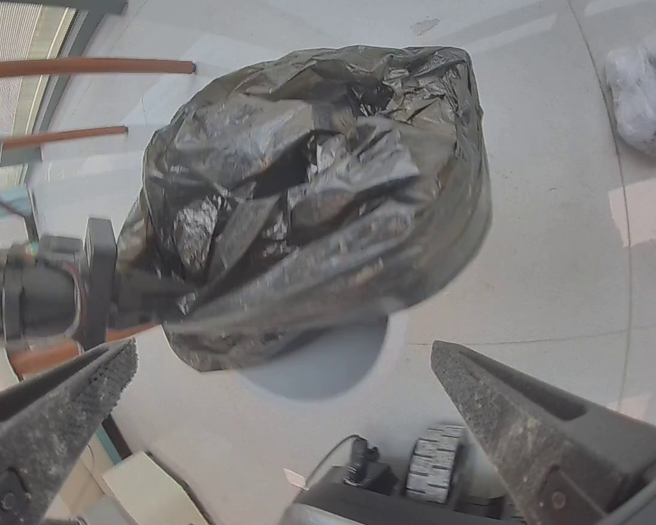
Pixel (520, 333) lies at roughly 14.3 inches from the camera.
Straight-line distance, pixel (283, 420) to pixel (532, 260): 24.1 inches.
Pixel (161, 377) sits 42.2 inches from the camera.
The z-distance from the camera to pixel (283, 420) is 27.5 inches.
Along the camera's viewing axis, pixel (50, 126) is 42.0 inches out.
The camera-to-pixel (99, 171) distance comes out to 32.7 inches.
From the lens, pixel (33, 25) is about 20.9 inches away.
